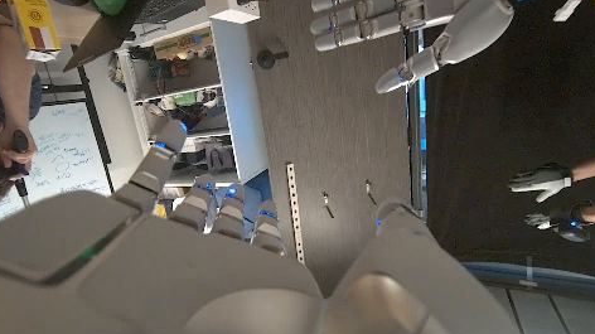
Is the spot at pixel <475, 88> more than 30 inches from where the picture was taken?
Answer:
yes
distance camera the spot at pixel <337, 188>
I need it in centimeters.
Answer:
156.6 centimeters
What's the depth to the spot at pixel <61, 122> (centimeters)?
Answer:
156.4 centimeters
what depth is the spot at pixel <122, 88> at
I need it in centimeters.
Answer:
204.6 centimeters
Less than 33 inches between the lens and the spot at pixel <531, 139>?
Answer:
no
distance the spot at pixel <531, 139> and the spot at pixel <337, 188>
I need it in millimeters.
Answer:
1084 millimeters
